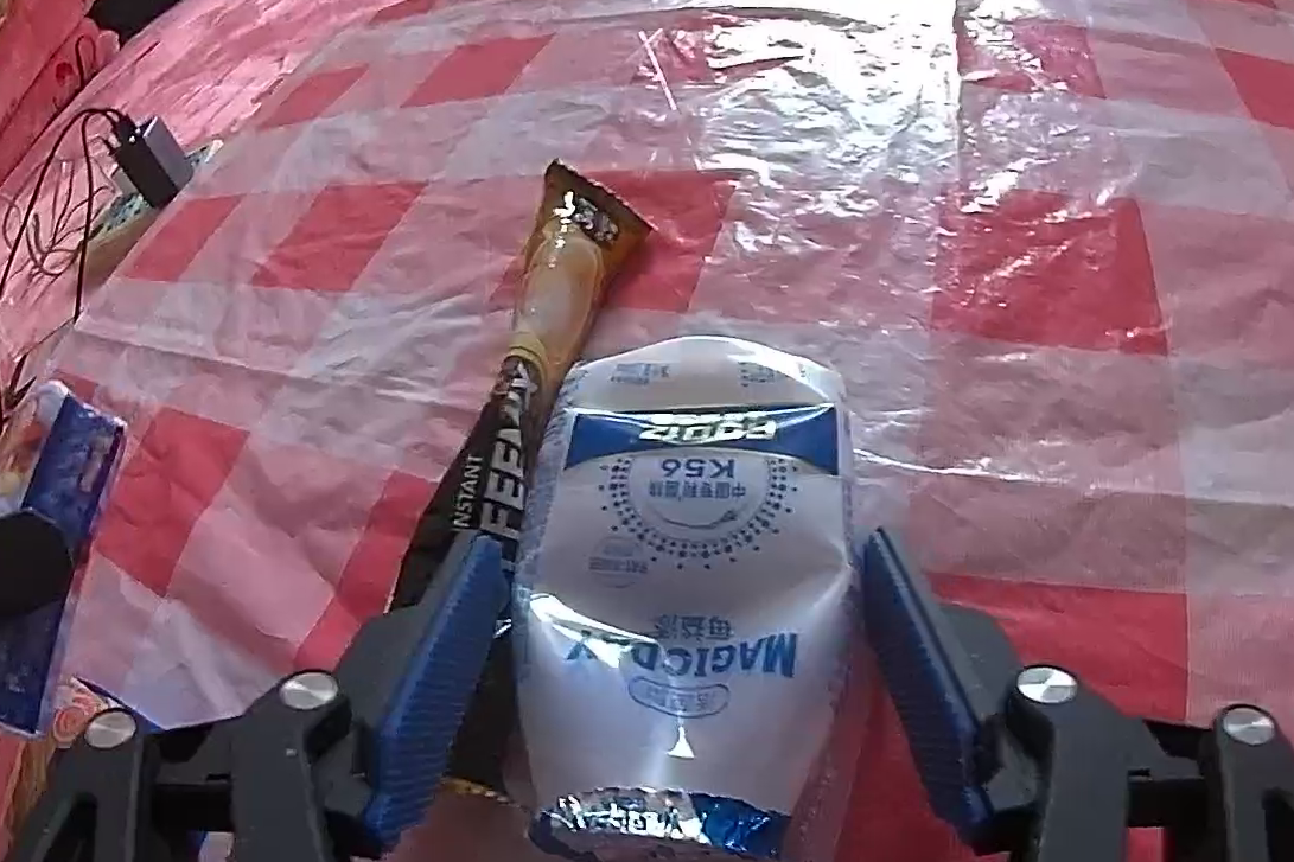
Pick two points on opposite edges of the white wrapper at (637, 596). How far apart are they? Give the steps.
Actual size ~ 5.2 cm
Edges: (515, 596), (851, 596)
Size in the image = 851 - 515 = 336 px
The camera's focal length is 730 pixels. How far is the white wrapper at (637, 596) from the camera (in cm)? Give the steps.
Depth = focal length * actual size / size in the image = 730 * 5.2 / 336 = 11.3 cm
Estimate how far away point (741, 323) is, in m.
0.17
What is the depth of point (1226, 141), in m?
0.18
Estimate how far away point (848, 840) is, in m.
0.10
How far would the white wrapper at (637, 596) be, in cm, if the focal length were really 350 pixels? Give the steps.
Depth = focal length * actual size / size in the image = 350 * 5.2 / 336 = 5.4 cm
